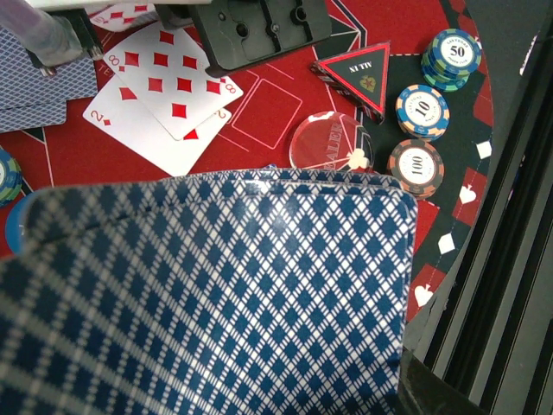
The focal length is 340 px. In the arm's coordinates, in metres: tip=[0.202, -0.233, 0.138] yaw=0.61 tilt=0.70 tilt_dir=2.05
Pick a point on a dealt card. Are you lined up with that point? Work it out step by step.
Dealt card: pixel (117, 17)
Where the gripper would land if it went straight down: (279, 327)
Error right in the picture: about -0.107 m
Error up in the picture: about 0.204 m
Picture right, in the arm's axes = (cos(yaw), sin(yaw)) = (cos(0.61), sin(0.61)) = (0.820, 0.573)
Picture up, in the arm's axes = (-sin(yaw), cos(yaw)) = (-0.573, 0.820)
Move = error right * picture right + error up * picture up = -0.107 * (0.820, 0.573) + 0.204 * (-0.573, 0.820) = (-0.205, 0.106) m
Target = tip + move = (0.202, -0.233) + (-0.205, 0.106) = (-0.003, -0.127) m
Length of the move = sqrt((-0.205)^2 + 0.106^2) = 0.231 m
Lined up (within 0.02 m)? 0.231 >= 0.02, so no
